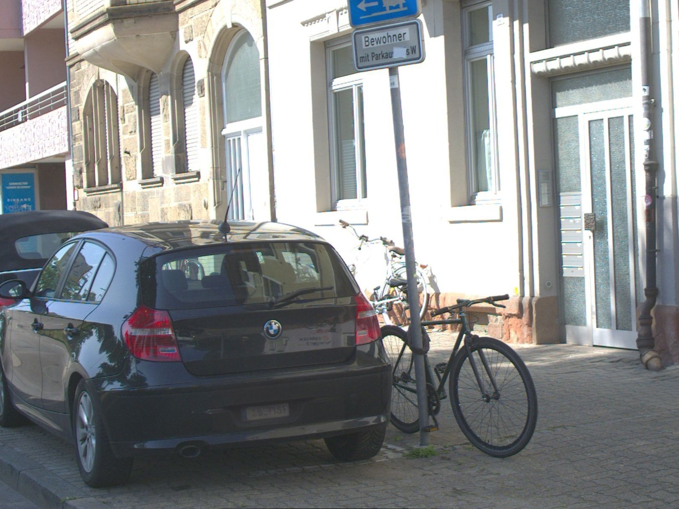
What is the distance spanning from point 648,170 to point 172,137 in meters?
12.8

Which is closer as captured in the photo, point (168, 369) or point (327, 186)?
point (168, 369)

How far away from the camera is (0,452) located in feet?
30.9

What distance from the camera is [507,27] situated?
13.6 m

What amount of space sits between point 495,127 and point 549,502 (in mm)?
7897

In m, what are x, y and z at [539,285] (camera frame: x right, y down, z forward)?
(1.83, 0.28, 13.34)

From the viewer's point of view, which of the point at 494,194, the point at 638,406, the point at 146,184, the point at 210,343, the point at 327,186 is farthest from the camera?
the point at 146,184

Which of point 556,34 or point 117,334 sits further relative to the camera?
point 556,34

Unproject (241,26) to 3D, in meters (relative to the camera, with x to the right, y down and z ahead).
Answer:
(-1.33, -3.08, 19.75)

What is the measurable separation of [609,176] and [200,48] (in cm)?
1006

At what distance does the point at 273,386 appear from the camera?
748 centimetres

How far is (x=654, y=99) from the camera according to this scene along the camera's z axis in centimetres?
1166

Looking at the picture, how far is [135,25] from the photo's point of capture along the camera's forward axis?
22.0m

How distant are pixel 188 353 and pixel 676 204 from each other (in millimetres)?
5336

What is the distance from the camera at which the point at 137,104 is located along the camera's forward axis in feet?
81.7

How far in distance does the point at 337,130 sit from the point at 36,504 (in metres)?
9.81

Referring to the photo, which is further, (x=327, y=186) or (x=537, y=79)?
(x=327, y=186)

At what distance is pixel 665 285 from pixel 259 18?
9126 millimetres

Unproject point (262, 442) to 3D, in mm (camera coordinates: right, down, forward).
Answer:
(-398, 959, 7454)

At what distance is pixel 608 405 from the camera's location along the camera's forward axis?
996 cm

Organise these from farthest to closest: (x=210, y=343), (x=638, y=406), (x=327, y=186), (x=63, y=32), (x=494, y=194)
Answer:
(x=63, y=32) → (x=327, y=186) → (x=494, y=194) → (x=638, y=406) → (x=210, y=343)

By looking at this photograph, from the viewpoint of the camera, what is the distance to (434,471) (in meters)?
8.25

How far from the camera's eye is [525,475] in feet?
25.8
